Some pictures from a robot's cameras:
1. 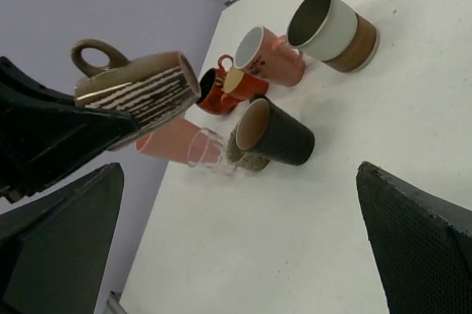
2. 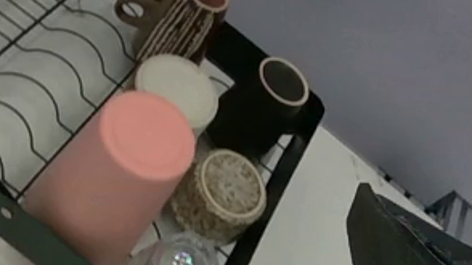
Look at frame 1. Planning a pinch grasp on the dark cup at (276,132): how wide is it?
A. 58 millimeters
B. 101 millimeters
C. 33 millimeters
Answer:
A
